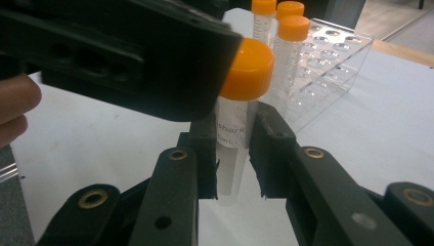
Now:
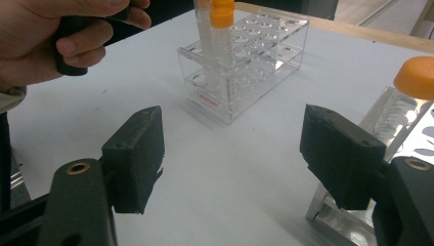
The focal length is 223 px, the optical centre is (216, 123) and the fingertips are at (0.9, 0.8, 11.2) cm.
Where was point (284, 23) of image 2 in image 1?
[342, 38]
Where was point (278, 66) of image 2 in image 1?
[330, 87]
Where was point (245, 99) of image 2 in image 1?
[292, 124]
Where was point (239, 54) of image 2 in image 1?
[298, 73]
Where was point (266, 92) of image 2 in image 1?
[314, 117]
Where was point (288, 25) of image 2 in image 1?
[347, 41]
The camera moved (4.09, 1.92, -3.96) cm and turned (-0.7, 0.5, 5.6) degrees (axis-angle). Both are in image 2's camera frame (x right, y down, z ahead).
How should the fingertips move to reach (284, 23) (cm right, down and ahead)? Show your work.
Same point in image 1: (342, 38)
Lens distortion: small
With the camera's turn undone = (342, 38) rotated by (0.7, -0.5, -5.6) degrees = (331, 23)
Shift in x = 331 − 284 = 47 px
Pixels from centre = 331 − 216 = 115 px
Depth = (focal length × move right − pixels from centre × move ahead) / shift = (223 × 4.09 − 115 × (-3.96)) / 47 = (912.07 − (-455.4)) / 47 = 1367.47 / 47 = 29.1 cm
Right of the camera ≈ 8.9 cm
Down from the camera ≈ -13.2 cm
From the fingertips = (right, down, depth) − fingertips = (8.9, -13.2, 29.1) − (0.9, 0.8, 11.2) = (8.0, -14.0, 17.9) cm
If I closed now, would that point be between the fingertips? no
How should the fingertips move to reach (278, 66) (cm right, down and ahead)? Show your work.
Same point in image 1: (330, 87)
Lens distortion: small
With the camera's turn undone = (330, 87) rotated by (0.7, -0.5, -5.6) degrees = (324, 74)
Shift in x = 324 − 278 = 46 px
Pixels from centre = 324 − 216 = 108 px
Depth = (focal length × move right − pixels from centre × move ahead) / shift = (223 × 4.09 − 108 × (-3.96)) / 46 = (912.07 − (-427.68)) / 46 = 1339.75 / 46 = 29.1 cm
Right of the camera = (x − centre x) × depth / focal length = (278 − 216) × 29.1 / 223 = 8.1 cm
Down from the camera = (y − centre y) × depth / focal length = (66 − 123) × 29.1 / 223 = -7.4 cm
From the fingertips = (right, down, depth) − fingertips = (8.1, -7.4, 29.1) − (0.9, 0.8, 11.2) = (7.2, -8.2, 17.9) cm
If I closed now, would that point be between the fingertips? no
